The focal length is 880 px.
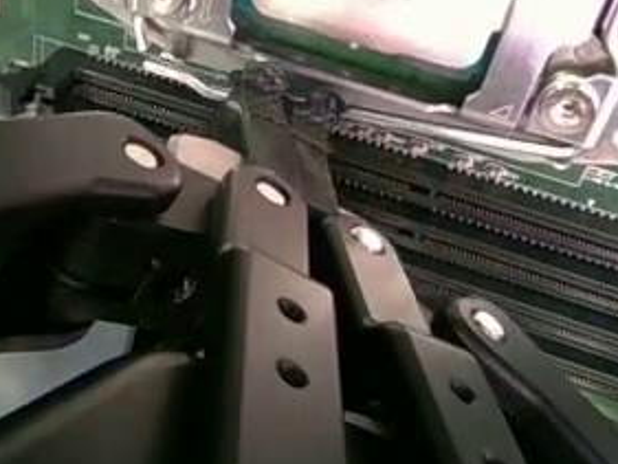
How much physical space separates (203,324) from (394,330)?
0.02 meters

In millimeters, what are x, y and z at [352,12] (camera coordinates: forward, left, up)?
(139, -7, 35)

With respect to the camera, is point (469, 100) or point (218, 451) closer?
point (218, 451)

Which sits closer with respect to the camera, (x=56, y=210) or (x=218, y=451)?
(x=218, y=451)

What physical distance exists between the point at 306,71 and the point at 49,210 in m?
0.07

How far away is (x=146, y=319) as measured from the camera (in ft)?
0.37

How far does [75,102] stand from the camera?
0.539 ft

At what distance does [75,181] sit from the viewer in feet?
0.32

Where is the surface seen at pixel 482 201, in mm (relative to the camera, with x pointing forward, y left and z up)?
(161, -31, 6)

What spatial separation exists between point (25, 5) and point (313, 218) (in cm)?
7.8

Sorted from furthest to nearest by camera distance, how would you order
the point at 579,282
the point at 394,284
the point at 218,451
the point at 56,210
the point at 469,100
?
the point at 579,282, the point at 469,100, the point at 394,284, the point at 56,210, the point at 218,451

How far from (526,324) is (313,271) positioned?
2.67 inches

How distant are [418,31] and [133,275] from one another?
62 mm

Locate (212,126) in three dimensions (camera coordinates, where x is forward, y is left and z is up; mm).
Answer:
(158, 18, 19)

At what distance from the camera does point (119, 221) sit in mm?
105

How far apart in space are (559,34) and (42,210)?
0.08m

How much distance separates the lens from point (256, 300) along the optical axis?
9.2 cm

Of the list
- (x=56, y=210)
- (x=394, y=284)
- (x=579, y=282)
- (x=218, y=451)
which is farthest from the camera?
(x=579, y=282)

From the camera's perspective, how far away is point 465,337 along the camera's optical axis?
0.12 metres

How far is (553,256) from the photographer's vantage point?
6.53 inches

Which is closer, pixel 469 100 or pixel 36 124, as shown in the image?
pixel 36 124

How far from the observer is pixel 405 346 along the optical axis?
0.10 meters

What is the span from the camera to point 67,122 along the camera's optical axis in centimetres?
10.5
